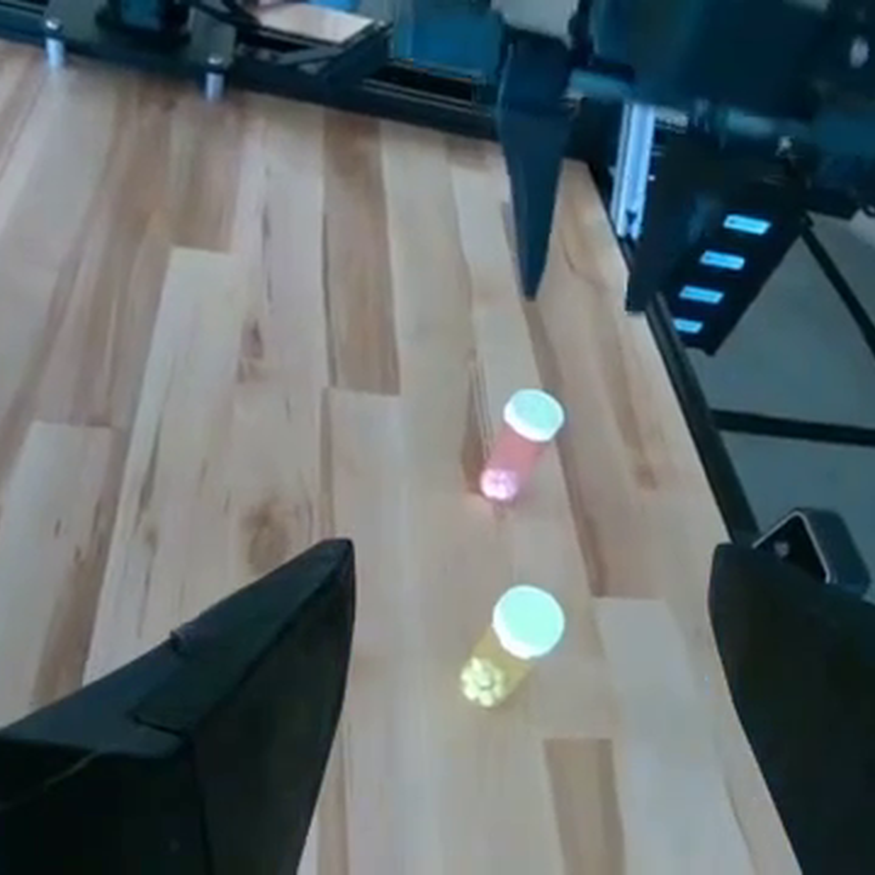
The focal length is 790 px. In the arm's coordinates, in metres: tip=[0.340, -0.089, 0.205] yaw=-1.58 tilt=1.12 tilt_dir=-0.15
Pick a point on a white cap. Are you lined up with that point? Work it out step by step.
White cap: at (528, 611)
Spot straight below the gripper: below the image
Offset right in the image ≈ 0.055 m
Offset up in the image ≈ 0.098 m
Image right, in the arm's axes = (cos(yaw), sin(yaw)) = (cos(-1.58), sin(-1.58)) = (-0.009, -1.000)
Image up, in the arm's axes = (-sin(yaw), cos(yaw)) = (1.000, -0.009)
Move = offset right * image right + offset up * image up = 0.055 * (-0.009, -1.000) + 0.098 * (1.000, -0.009) = (0.098, -0.056) m
New position = tip + move = (0.340, -0.089) + (0.098, -0.056) = (0.438, -0.145) m
Distance to move = sqrt(0.098^2 + (-0.056)^2) = 0.113 m
Lined up (within 0.02 m)? 0.113 >= 0.02, so no
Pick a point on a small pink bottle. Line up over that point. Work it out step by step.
Small pink bottle: at (533, 411)
Spot straight below the gripper: below the image
Offset right in the image ≈ 0.060 m
Offset up in the image ≈ 0.205 m
Image right, in the arm's axes = (cos(yaw), sin(yaw)) = (cos(-1.58), sin(-1.58)) = (-0.009, -1.000)
Image up, in the arm's axes = (-sin(yaw), cos(yaw)) = (1.000, -0.009)
Move = offset right * image right + offset up * image up = 0.060 * (-0.009, -1.000) + 0.205 * (1.000, -0.009) = (0.204, -0.062) m
New position = tip + move = (0.340, -0.089) + (0.204, -0.062) = (0.544, -0.151) m
Distance to move = sqrt(0.204^2 + (-0.062)^2) = 0.213 m
Already lined up (within 0.02 m)? 0.213 >= 0.02, so no
